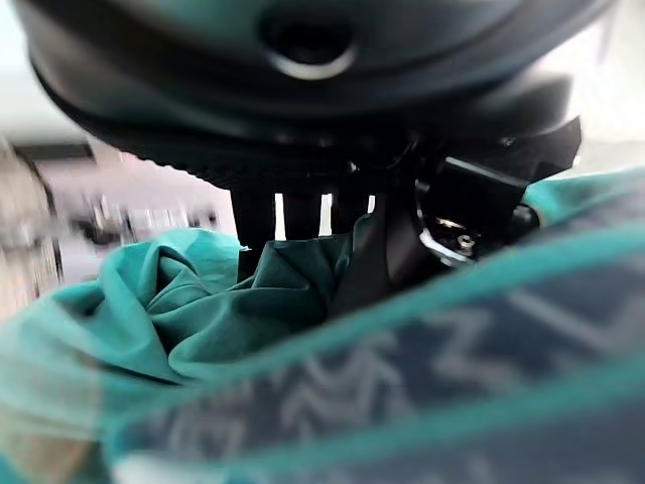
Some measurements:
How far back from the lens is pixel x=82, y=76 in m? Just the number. 0.044
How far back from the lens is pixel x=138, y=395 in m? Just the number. 0.081
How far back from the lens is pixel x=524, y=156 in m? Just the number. 0.061
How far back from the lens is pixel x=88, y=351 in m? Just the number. 0.091
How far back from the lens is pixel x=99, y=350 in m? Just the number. 0.091
